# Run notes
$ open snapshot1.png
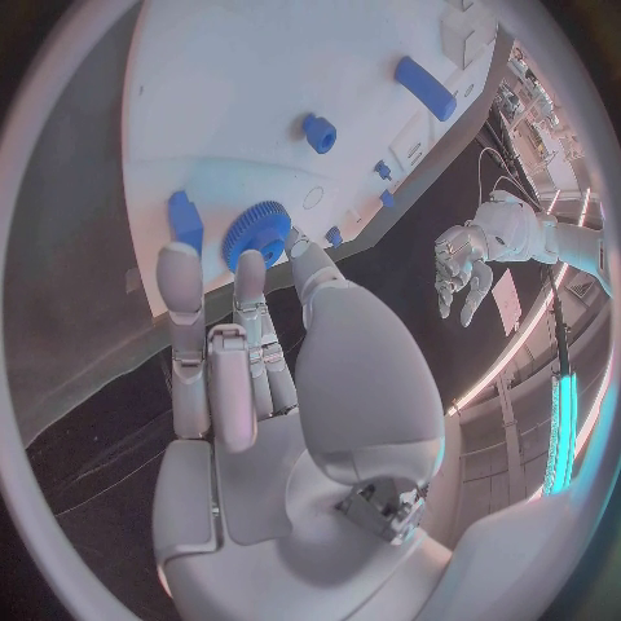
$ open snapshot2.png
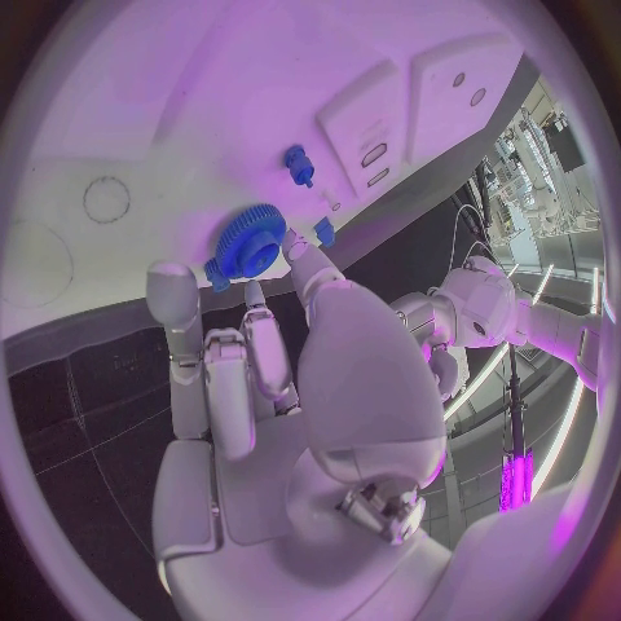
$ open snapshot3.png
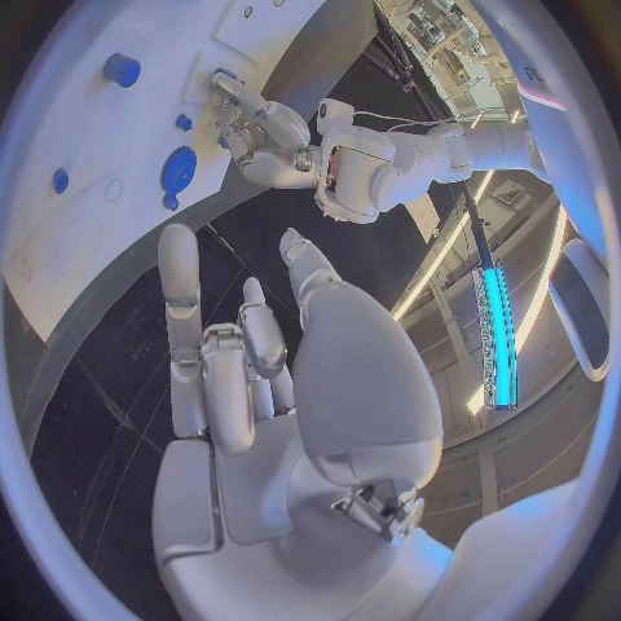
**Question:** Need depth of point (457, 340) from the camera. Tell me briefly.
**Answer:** Approximately 179 centimeters.

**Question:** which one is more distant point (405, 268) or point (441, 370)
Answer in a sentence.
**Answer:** That would be point (441, 370).

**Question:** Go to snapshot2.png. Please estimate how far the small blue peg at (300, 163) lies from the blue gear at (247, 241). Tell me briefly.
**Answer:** Straight line: 6 centimeters.

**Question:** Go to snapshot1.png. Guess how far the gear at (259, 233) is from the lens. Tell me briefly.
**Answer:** Around 12 centimeters.

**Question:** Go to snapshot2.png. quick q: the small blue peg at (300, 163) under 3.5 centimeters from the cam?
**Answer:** No.

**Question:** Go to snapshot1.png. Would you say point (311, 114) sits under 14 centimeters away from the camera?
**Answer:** Yes.

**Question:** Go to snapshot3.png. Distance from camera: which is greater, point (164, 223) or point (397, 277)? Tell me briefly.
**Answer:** Point (397, 277).

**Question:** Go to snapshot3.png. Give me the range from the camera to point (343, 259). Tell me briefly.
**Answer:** Close to 106 centimeters.

